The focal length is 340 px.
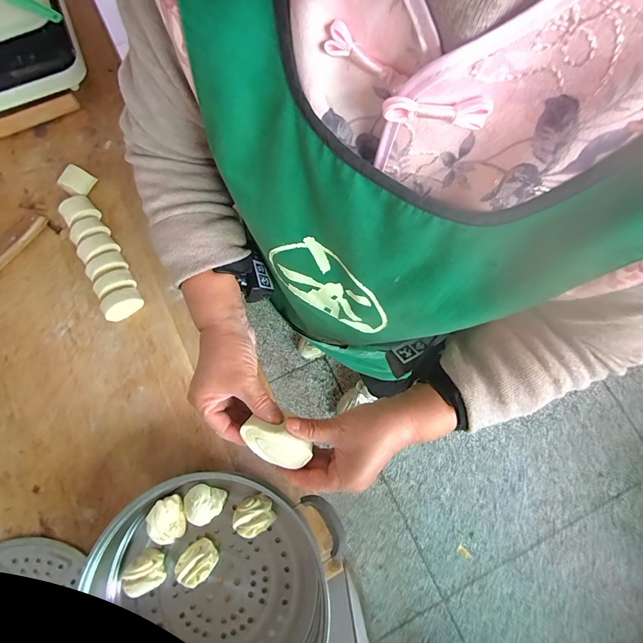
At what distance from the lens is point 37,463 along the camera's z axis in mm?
549

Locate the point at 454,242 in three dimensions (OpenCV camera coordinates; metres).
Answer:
(0.077, -0.046, 0.199)

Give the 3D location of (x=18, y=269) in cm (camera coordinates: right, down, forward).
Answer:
(-54.9, -9.4, 61.9)

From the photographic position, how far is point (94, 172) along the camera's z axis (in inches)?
25.94

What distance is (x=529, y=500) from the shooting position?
125.2 cm

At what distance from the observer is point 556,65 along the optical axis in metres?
0.137

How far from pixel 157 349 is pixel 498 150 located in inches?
22.43

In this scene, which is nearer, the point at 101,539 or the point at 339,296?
the point at 339,296

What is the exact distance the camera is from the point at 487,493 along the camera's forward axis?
4.116ft

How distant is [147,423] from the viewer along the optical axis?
1.826 feet

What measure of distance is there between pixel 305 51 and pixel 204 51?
60 millimetres

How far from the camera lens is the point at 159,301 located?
0.599m

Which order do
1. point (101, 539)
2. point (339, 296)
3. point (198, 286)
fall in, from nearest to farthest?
point (339, 296) < point (198, 286) < point (101, 539)

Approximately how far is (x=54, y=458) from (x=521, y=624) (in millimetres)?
1497

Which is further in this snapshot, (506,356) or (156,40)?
(506,356)

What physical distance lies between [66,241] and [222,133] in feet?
1.893

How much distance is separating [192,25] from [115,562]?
64.0 centimetres

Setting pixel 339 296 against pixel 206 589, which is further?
pixel 206 589

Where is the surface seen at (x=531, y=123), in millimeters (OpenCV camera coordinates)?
(94, -88, 153)

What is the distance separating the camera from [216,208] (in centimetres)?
34.8

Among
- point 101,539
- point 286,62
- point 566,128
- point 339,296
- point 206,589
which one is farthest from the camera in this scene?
point 206,589

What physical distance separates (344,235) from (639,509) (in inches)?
66.82

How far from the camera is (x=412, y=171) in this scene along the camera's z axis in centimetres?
19.5
